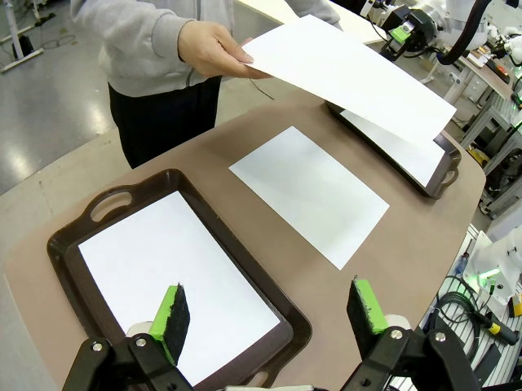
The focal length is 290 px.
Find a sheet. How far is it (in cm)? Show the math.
Pixel: (303, 183)
Opposite edges: (262, 145), (365, 238)
Span in pixels = √((365 − 262)² + (238 − 145)²) = 139 px
Real span ≈ 29.5 cm
Depth = focal length × real span ÷ span in pixels = 290 × 29.5 ÷ 139 = 61.5 cm
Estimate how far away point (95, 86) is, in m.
1.93
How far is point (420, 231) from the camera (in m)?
0.59
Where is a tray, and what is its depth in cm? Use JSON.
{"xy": [267, 356], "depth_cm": 40.8}
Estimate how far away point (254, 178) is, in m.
0.59
